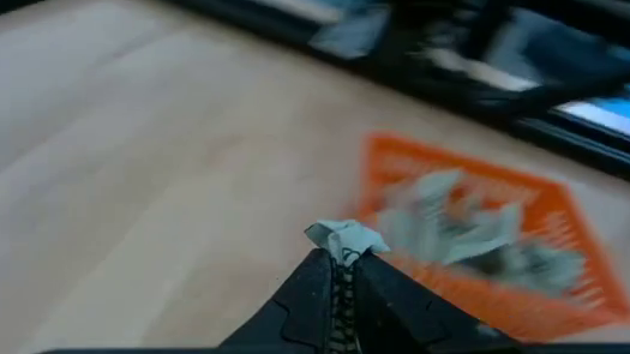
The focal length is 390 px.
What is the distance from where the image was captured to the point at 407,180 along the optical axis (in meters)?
0.286

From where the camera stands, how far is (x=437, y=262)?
245 mm

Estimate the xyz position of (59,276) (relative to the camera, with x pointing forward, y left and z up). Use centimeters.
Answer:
(20.2, 13.9, -5.4)

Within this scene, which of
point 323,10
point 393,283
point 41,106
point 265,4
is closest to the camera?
point 393,283

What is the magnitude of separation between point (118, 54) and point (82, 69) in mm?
41

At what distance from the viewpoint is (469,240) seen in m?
0.264

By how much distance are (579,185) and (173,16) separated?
47.8 cm

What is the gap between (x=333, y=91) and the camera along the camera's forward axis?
41.6 centimetres

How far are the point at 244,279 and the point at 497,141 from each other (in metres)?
0.326

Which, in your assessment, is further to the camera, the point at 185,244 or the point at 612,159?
the point at 612,159

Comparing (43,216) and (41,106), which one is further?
(41,106)

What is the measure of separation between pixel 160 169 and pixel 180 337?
0.127m

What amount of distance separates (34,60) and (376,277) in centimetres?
37.5

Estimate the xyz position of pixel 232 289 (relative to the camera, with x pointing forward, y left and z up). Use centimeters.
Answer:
(22.3, 4.9, -6.6)

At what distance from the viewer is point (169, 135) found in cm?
30.5

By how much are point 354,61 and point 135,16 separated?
0.250 metres

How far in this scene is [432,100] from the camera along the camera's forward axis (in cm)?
44.7

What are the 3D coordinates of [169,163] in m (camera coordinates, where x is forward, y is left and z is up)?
(0.282, 0.107, 0.010)

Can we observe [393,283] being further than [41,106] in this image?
No

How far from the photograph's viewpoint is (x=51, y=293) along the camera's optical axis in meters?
0.194

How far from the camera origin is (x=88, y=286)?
202mm

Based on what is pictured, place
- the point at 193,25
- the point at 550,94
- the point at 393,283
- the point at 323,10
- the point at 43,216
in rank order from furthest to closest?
the point at 323,10, the point at 193,25, the point at 550,94, the point at 43,216, the point at 393,283

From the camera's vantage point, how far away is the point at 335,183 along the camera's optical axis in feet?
1.024
